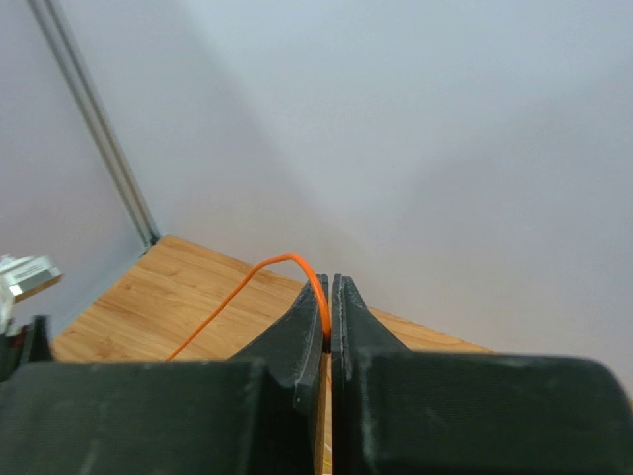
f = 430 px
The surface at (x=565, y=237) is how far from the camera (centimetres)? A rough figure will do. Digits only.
49
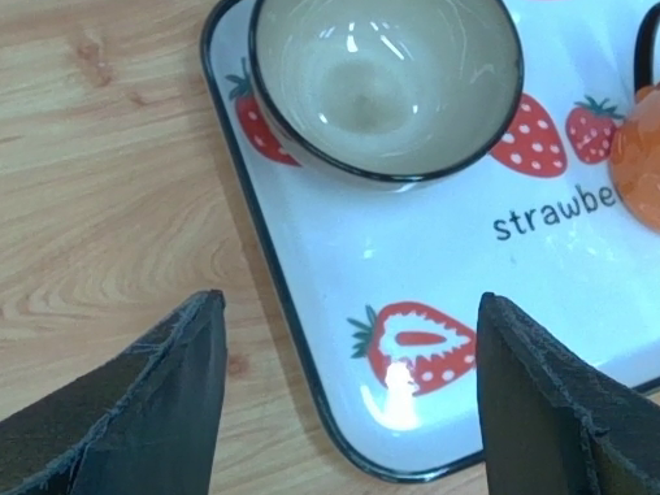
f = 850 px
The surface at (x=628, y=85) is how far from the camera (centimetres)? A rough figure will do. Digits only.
48
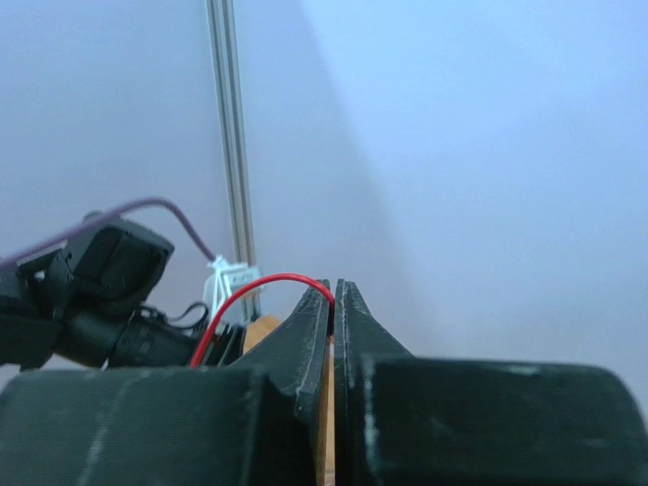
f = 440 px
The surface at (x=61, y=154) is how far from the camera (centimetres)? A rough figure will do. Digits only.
62
